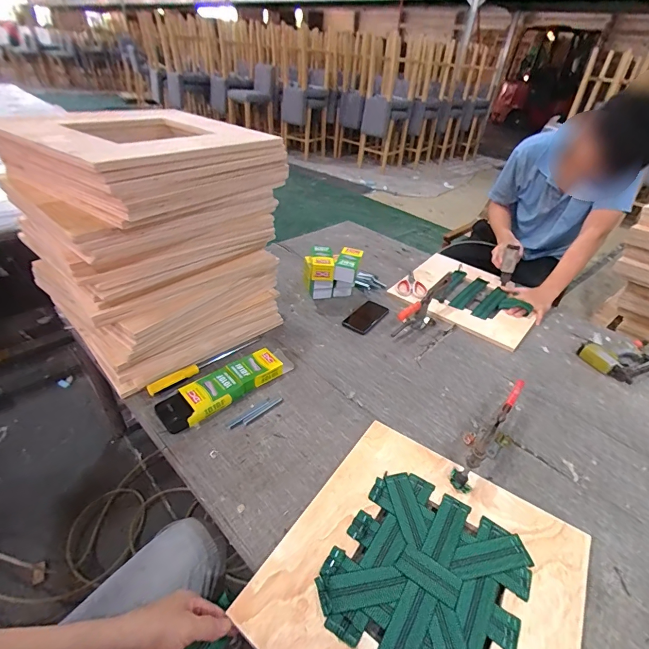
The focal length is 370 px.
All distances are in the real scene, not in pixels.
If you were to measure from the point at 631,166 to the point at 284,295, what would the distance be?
1088 mm

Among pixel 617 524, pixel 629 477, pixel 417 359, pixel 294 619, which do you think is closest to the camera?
pixel 294 619

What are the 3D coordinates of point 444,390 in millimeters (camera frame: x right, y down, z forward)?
(287, 158, 892)

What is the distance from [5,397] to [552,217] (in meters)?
2.170

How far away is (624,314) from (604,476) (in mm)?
1523

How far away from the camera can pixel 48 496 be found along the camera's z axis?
1153 mm

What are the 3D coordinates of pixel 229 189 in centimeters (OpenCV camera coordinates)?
(-19.8, -28.1, 77.3)

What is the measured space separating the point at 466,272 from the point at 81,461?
148.7 cm

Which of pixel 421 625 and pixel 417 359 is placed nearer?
pixel 421 625

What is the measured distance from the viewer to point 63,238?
613 mm

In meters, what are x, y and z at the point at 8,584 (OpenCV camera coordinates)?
(-0.770, 0.632, 0.906)

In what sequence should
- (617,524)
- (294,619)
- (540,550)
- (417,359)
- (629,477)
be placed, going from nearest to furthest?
(294,619) → (540,550) → (617,524) → (629,477) → (417,359)

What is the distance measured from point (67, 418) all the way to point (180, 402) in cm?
93.1

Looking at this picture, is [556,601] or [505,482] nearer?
[556,601]

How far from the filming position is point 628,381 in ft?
3.137

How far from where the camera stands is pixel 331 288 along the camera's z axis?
3.806 ft

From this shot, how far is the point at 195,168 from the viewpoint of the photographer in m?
0.682

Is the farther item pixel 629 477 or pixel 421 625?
pixel 629 477

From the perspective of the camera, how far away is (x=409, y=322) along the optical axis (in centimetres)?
107.6

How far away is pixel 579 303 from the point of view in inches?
88.64

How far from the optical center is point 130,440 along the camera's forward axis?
1.317m

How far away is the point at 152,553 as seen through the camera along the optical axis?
0.582 meters

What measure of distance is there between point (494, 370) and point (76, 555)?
1212 millimetres
